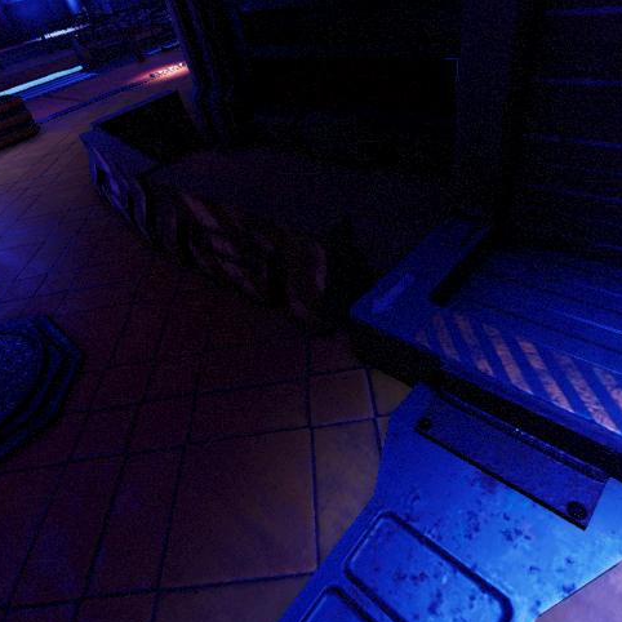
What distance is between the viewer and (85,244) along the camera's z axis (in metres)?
5.45

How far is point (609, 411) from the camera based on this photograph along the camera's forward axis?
79.1 inches

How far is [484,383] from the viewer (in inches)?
90.0

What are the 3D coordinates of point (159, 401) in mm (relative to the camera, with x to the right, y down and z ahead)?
(-1177, 717, 3194)

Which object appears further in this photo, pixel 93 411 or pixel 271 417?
pixel 93 411

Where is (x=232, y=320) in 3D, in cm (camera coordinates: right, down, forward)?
(-71, 10, 376)

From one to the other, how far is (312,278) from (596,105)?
2.13 meters

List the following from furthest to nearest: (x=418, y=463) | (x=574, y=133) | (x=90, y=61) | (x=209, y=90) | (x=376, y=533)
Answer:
(x=90, y=61) > (x=209, y=90) > (x=574, y=133) > (x=418, y=463) > (x=376, y=533)

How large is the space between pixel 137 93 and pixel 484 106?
11.6 meters

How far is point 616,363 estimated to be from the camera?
2.47 meters

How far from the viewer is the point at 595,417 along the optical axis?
200 cm

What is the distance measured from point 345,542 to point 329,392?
1.05 m

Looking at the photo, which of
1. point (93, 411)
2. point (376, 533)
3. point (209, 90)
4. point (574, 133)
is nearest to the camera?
point (376, 533)

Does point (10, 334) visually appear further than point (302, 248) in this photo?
Yes

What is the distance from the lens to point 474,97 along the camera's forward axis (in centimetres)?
291

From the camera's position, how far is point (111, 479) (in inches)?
109

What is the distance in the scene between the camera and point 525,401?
2154 mm

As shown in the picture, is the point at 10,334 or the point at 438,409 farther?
the point at 10,334

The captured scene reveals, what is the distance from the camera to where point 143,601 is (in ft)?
7.07

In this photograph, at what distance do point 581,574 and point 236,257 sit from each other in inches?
128

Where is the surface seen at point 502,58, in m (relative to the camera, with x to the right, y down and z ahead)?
(1.21, -1.58, 2.66)

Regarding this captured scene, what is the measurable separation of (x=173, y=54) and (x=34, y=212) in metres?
11.8

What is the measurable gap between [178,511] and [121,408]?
109cm
